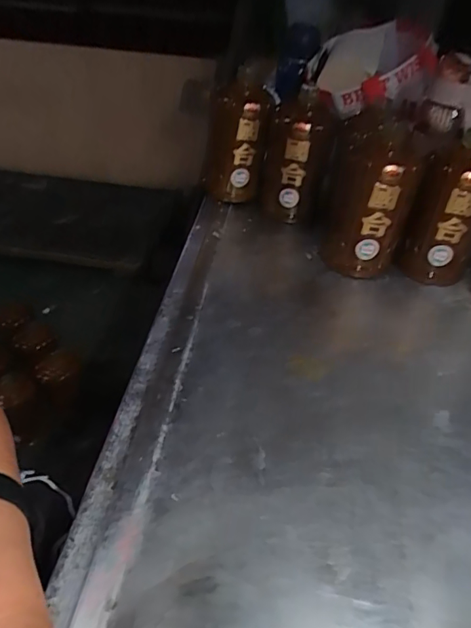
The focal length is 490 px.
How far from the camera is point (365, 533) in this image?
1.200 ft

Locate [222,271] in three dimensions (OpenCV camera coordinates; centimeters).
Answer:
(-1.6, -5.5, 62.8)

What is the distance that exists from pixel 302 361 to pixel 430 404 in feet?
0.414

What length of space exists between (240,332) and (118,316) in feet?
3.905

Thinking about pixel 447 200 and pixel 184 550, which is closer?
pixel 184 550

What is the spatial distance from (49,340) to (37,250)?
0.730 m

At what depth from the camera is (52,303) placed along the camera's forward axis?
1680 millimetres

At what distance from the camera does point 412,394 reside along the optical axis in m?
0.474

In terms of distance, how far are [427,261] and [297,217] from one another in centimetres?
19.5

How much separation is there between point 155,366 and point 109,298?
1234 millimetres

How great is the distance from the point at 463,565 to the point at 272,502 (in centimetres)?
14.2

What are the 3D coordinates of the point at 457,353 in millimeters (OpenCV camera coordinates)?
(241, 43, 536)

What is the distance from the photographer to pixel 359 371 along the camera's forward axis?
493 millimetres

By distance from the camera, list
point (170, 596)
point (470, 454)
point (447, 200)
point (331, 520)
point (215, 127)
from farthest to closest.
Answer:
point (215, 127) → point (447, 200) → point (470, 454) → point (331, 520) → point (170, 596)

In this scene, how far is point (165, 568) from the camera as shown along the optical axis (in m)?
0.332

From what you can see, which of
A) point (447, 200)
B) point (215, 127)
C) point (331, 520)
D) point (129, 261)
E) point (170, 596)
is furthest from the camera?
point (129, 261)

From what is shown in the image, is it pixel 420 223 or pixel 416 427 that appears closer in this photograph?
pixel 416 427

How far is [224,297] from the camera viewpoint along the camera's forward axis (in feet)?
1.904

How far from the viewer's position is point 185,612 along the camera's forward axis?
12.24 inches

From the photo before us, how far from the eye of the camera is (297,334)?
20.89 inches

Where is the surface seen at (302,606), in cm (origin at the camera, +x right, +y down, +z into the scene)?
(4.3, 19.1, 32.2)

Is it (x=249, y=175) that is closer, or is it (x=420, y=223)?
(x=420, y=223)

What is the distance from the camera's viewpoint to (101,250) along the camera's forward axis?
1.765 metres
